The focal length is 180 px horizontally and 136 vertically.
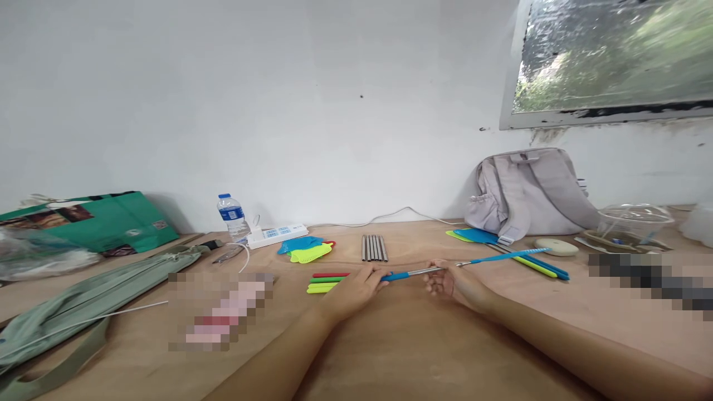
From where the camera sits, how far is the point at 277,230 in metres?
0.663

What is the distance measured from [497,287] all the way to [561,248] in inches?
10.40

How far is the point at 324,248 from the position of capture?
53.3 cm

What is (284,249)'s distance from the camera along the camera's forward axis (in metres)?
0.558

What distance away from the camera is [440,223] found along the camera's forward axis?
70.5 centimetres

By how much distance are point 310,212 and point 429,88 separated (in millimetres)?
713

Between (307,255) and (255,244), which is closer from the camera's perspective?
(307,255)

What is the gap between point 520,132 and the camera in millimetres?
633

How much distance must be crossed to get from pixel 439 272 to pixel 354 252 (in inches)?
9.48

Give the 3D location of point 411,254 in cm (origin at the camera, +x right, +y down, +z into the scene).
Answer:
(13.7, 19.1, 49.0)

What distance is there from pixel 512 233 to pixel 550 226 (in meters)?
0.169

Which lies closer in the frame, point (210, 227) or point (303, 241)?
point (303, 241)

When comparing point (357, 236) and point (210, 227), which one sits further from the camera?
point (210, 227)

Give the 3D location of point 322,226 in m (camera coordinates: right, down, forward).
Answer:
(-0.162, 0.135, 0.743)

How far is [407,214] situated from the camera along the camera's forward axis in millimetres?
723

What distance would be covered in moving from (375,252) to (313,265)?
0.171 metres

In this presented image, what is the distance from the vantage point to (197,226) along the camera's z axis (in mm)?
775

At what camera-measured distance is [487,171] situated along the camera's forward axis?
62.6cm

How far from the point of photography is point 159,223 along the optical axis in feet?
2.277

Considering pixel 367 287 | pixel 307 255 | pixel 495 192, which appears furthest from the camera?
pixel 495 192

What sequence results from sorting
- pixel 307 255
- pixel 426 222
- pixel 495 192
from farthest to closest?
pixel 426 222
pixel 495 192
pixel 307 255

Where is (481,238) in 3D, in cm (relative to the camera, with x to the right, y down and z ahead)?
(36.8, 14.6, 54.4)

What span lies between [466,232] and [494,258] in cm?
27.4
